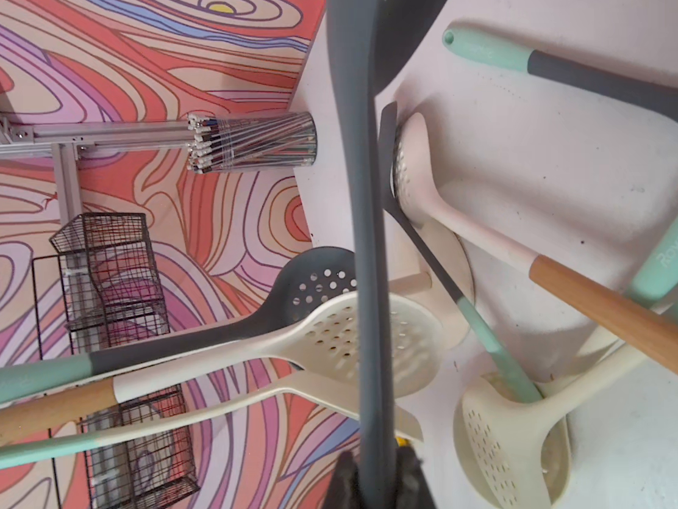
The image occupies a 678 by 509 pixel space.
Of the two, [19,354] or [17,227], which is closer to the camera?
[19,354]

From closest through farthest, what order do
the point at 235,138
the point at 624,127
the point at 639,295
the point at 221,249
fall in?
the point at 639,295
the point at 624,127
the point at 235,138
the point at 221,249

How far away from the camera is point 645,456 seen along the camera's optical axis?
256 mm

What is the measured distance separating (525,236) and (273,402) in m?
0.560

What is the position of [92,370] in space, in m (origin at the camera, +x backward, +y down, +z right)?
(-0.288, 0.070, -0.160)

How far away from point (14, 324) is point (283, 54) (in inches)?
22.05

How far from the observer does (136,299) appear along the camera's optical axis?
0.700 m

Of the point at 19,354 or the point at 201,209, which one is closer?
the point at 19,354

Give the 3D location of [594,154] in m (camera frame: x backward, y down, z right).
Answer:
(-0.251, -0.061, 0.168)

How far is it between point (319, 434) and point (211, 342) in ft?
1.594

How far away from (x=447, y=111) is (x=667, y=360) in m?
0.261

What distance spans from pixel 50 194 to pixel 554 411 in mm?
787

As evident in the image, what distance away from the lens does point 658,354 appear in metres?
0.194

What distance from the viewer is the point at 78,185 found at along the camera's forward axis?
0.716 meters

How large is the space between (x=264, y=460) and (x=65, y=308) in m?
0.377

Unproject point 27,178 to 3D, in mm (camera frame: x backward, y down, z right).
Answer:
(-714, -118, -504)

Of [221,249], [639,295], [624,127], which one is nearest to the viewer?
[639,295]

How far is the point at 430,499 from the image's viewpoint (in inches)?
3.02

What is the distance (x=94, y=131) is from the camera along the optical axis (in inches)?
29.05

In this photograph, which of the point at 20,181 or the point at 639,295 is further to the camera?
the point at 20,181

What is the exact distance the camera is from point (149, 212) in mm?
757

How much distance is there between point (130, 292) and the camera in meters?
0.701

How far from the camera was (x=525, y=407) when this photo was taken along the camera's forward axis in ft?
0.890
